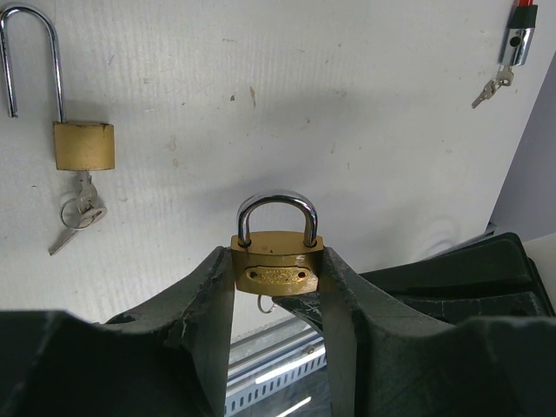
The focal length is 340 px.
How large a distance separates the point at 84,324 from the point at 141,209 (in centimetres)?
20.7

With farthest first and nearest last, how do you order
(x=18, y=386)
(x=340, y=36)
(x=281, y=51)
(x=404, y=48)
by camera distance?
(x=404, y=48)
(x=340, y=36)
(x=281, y=51)
(x=18, y=386)

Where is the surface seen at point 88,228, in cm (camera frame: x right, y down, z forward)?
(-12.3, 1.0, 21.8)

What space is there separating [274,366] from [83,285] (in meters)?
0.25

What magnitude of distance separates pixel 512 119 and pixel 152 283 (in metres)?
0.52

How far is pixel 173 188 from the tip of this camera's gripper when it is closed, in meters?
0.12

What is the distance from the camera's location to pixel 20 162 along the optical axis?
0.18 metres

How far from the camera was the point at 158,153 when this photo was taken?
8.82 inches

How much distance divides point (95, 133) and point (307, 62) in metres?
0.16

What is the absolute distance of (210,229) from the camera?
272mm

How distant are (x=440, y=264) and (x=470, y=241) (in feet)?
1.56

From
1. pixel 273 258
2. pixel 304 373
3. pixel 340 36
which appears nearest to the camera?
pixel 273 258

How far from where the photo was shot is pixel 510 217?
1.972 feet

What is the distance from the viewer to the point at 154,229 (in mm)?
244

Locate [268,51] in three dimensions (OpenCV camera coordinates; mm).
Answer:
(-7, -112, 237)

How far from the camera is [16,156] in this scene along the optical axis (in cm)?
18.2

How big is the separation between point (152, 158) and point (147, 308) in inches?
6.41

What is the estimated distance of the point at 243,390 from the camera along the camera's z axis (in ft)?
1.28

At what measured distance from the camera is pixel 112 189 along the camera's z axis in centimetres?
21.7

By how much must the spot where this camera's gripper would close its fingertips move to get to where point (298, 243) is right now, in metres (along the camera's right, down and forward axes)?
(0.008, -0.006, -0.015)

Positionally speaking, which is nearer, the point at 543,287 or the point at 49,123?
the point at 543,287

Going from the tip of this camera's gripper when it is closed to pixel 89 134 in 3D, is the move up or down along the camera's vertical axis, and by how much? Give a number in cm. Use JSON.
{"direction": "up", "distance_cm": 6.1}

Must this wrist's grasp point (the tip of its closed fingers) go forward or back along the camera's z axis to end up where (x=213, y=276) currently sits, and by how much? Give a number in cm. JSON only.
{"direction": "back", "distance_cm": 4.5}

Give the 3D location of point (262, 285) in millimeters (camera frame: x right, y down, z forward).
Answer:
(-6, 29, 137)

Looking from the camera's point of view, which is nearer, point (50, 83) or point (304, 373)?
point (50, 83)

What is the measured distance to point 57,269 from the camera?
0.715ft
